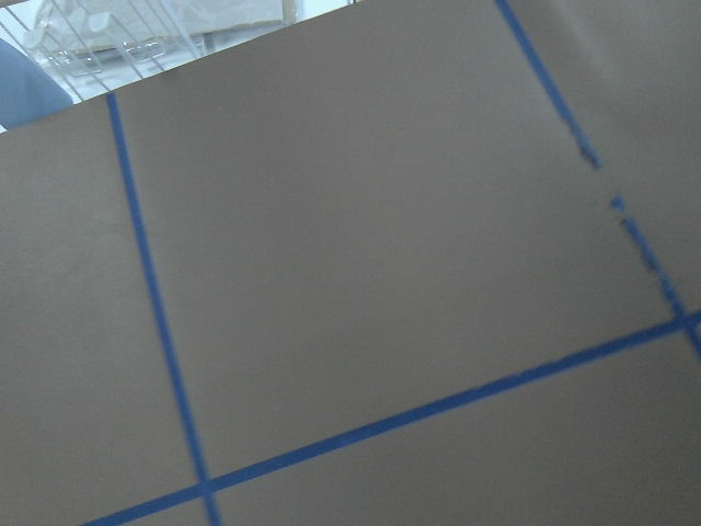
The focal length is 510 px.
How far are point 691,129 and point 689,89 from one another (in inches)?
1.59

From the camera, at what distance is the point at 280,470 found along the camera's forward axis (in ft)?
1.33

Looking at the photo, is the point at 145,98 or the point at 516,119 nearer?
the point at 516,119

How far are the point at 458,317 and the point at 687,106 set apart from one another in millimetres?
273

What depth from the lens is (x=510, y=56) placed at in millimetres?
477

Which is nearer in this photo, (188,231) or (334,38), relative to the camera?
(188,231)

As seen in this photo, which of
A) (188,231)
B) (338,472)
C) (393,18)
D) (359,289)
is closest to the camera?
(338,472)

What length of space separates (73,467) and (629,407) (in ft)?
1.48

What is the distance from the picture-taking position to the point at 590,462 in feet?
1.23

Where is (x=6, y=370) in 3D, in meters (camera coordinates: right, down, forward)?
(-0.314, 0.095, 0.461)

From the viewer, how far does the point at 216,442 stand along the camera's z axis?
418mm

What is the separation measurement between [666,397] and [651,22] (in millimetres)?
337

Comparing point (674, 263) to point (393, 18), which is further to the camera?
point (393, 18)

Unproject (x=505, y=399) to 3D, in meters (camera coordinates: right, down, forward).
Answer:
(0.120, 0.103, 0.395)

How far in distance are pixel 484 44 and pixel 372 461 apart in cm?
39.0

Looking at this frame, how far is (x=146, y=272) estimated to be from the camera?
1.536 ft

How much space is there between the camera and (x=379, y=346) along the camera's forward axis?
0.42 m

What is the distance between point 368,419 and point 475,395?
0.285ft

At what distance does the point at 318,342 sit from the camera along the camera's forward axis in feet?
1.41

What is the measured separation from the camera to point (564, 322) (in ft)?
1.33

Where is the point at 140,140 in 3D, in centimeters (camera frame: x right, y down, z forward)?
(-21.0, -12.5, 50.8)

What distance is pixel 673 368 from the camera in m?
0.38

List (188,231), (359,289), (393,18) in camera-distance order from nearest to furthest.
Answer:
(359,289)
(188,231)
(393,18)
